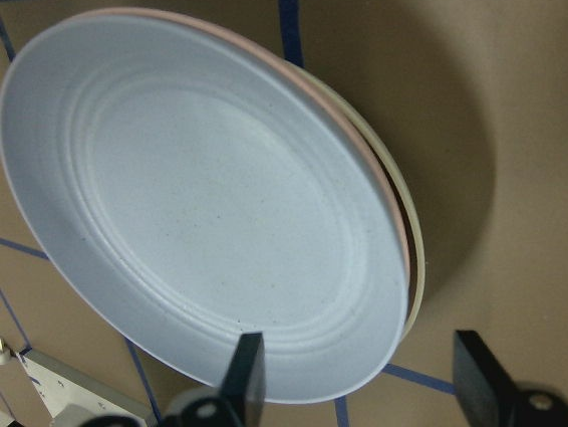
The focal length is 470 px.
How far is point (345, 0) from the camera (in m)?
0.20
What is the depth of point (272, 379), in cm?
28.0
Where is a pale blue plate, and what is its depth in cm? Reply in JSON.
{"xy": [202, 206], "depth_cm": 26.6}
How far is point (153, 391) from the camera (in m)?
0.48
